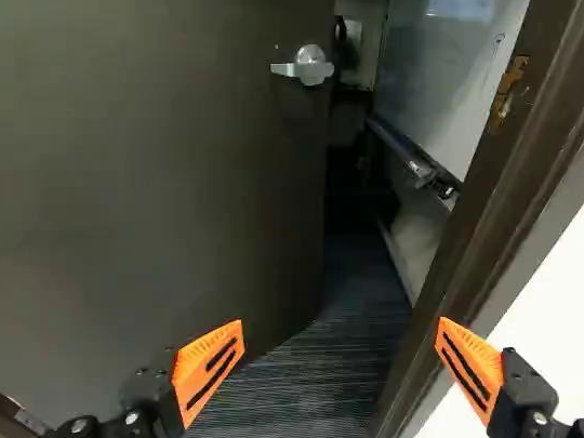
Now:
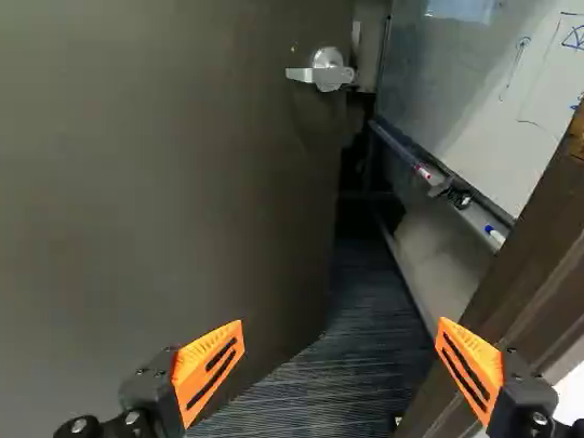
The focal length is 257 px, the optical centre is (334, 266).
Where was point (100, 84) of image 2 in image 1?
[105, 79]
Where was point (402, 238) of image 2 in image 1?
[397, 232]
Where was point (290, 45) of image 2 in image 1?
[274, 43]
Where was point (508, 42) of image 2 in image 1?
[486, 39]
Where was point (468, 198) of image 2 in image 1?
[451, 188]
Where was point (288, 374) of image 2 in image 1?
[281, 356]
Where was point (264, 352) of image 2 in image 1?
[257, 335]
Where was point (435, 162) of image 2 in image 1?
[424, 155]
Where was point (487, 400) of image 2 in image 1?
on the gripper
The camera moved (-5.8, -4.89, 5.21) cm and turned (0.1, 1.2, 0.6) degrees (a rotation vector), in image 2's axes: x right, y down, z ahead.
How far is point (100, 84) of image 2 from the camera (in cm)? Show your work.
Match in image 1: (105, 79)
Lens distortion: too large to triangulate
Depth by eye ≈ 34.7 cm
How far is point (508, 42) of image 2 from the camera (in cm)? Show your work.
Match in image 1: (486, 39)
Lens distortion: too large to triangulate
Depth by eye ≈ 68.5 cm
